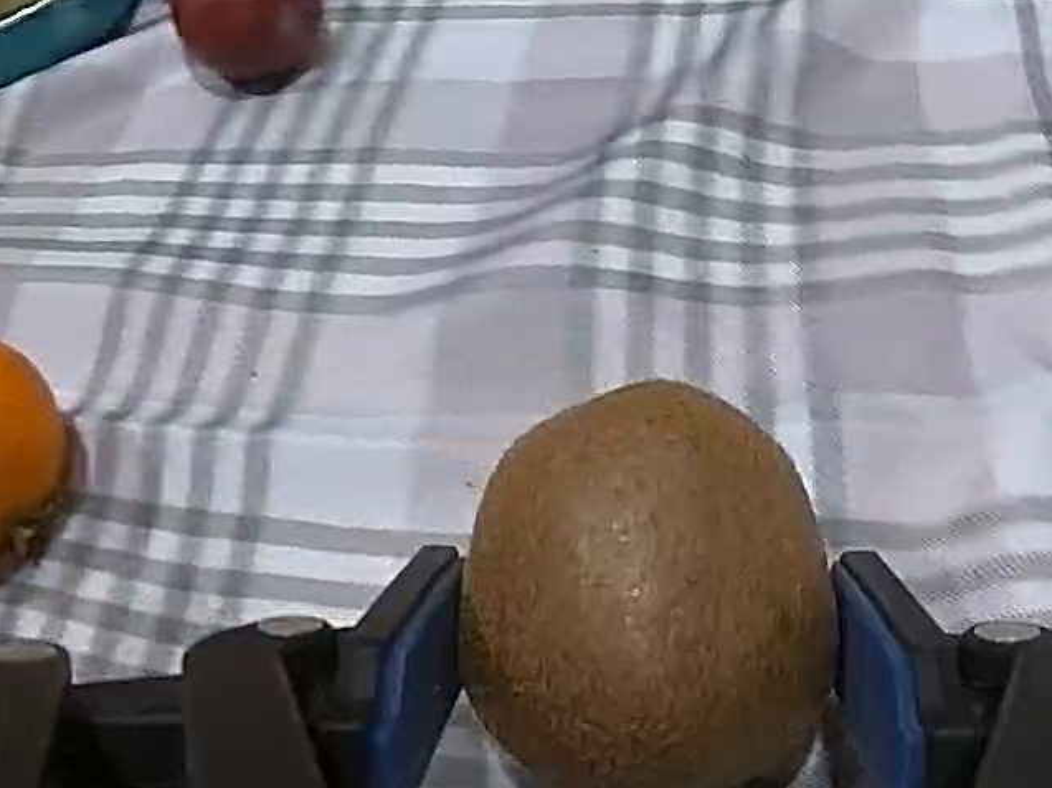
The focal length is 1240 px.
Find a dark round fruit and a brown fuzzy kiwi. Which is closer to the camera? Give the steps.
Dark round fruit: pixel (250, 14), depth: about 27.1 cm
Brown fuzzy kiwi: pixel (644, 648), depth: about 12.0 cm
Depths: 12.0 < 27.1
Answer: brown fuzzy kiwi
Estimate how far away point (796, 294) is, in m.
0.23
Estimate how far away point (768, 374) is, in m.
0.21
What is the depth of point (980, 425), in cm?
20.2
